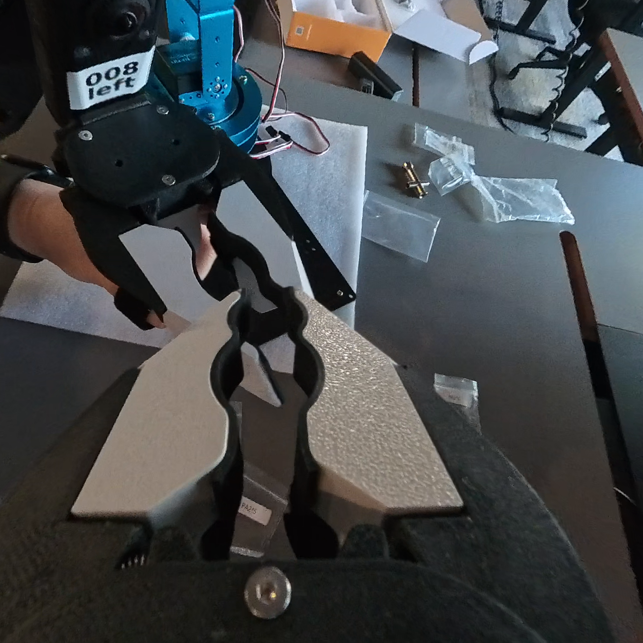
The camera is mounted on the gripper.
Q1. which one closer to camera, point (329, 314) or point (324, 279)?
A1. That would be point (329, 314).

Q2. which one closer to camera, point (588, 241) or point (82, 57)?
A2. That would be point (82, 57).

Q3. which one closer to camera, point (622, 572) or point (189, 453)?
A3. That would be point (189, 453).

